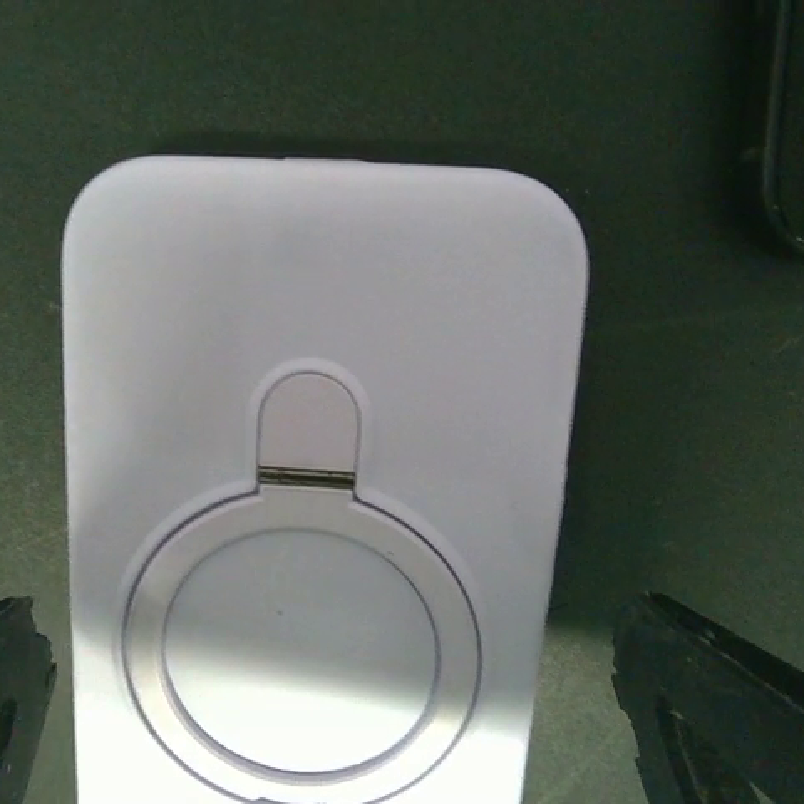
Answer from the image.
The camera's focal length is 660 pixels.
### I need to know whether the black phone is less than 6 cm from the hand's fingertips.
No

